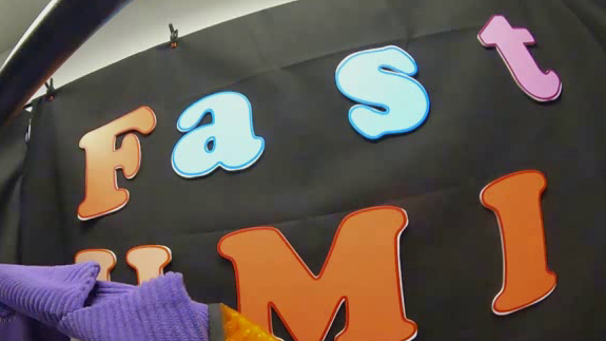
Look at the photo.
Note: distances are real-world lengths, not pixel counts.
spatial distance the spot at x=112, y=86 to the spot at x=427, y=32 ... 98.1 cm
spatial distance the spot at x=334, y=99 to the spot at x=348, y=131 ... 9.4 cm
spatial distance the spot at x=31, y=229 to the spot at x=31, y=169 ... 25.7 cm
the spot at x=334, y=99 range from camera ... 75.4 cm
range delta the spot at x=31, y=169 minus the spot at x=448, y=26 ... 13.0 cm
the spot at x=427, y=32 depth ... 77.0 cm
